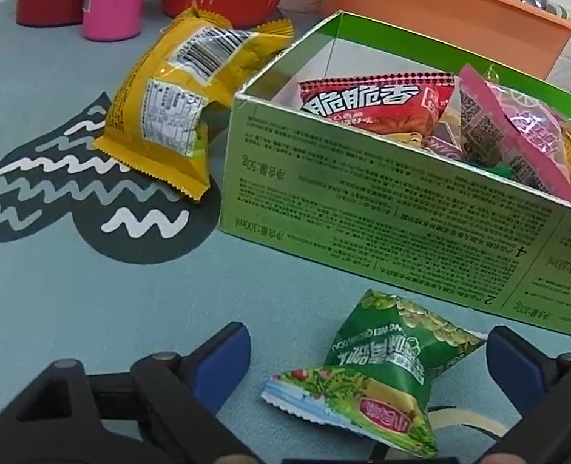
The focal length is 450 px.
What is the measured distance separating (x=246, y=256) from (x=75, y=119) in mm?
164

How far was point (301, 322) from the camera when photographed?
0.586 feet

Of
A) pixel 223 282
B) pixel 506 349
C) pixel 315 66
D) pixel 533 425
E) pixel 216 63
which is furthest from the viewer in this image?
pixel 315 66

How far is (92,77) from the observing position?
1.060 ft

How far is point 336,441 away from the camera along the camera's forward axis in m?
0.140

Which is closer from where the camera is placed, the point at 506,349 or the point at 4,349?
the point at 506,349

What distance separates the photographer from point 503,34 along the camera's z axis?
401 mm

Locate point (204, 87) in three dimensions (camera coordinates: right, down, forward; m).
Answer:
(-0.042, -0.070, 0.213)

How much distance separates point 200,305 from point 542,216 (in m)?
0.139

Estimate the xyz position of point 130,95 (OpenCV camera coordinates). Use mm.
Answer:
(-82, -69, 218)

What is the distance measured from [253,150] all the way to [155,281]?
67 mm

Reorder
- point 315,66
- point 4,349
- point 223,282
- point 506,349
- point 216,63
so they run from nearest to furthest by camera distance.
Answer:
point 506,349, point 4,349, point 223,282, point 216,63, point 315,66

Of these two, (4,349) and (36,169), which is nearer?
(4,349)

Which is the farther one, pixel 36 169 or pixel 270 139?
pixel 36 169

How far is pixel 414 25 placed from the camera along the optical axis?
0.403 meters

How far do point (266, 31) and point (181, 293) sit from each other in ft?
0.430

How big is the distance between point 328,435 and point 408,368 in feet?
0.130

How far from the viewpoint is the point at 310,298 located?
0.189 meters

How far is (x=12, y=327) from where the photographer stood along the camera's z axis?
15.1 cm

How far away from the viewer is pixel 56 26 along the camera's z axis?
1.385ft

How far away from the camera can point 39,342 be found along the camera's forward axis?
14.9 cm

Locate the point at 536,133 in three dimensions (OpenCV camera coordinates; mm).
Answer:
(109, -45, 175)

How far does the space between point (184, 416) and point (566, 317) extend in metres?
0.185
